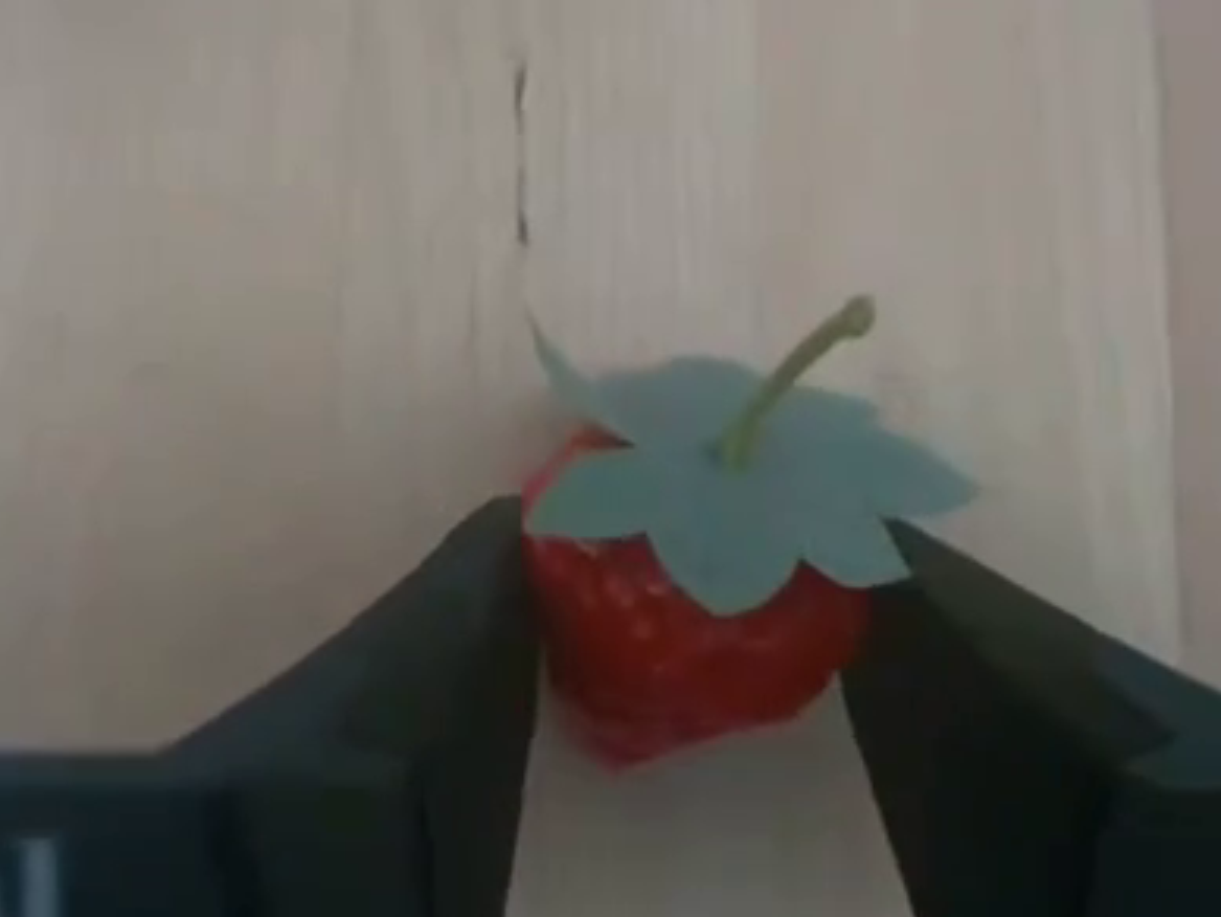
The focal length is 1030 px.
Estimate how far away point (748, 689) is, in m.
0.09
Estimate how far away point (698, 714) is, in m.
0.09
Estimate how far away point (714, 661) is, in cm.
8.7
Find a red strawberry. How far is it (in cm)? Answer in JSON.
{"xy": [673, 676], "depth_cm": 8.7}
